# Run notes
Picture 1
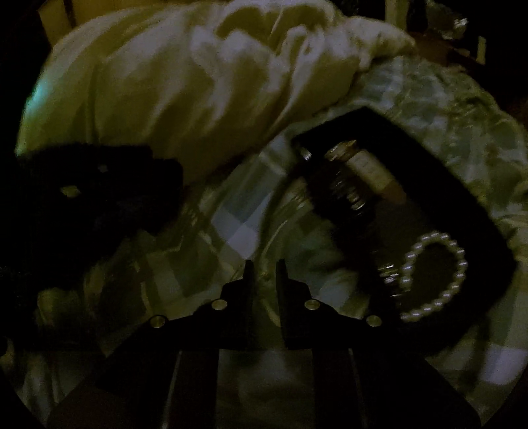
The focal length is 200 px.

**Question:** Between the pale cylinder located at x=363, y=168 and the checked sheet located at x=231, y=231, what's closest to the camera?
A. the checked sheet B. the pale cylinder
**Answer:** B.

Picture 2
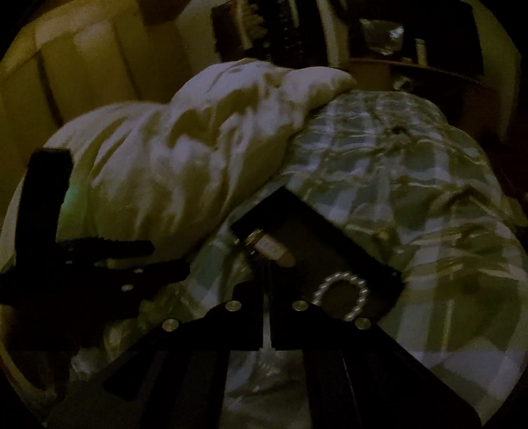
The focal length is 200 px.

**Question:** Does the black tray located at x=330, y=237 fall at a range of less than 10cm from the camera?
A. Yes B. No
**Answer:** B.

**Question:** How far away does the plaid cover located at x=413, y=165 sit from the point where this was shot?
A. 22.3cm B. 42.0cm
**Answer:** A.

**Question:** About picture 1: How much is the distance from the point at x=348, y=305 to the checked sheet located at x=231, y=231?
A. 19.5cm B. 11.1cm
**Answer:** B.

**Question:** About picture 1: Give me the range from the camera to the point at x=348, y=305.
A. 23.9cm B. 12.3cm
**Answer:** B.

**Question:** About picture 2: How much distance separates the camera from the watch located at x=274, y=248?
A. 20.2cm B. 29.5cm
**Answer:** A.

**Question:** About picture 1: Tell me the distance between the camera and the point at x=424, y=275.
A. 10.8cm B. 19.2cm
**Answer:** A.

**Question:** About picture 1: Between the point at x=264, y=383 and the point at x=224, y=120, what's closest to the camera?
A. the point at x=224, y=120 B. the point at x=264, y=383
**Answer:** B.

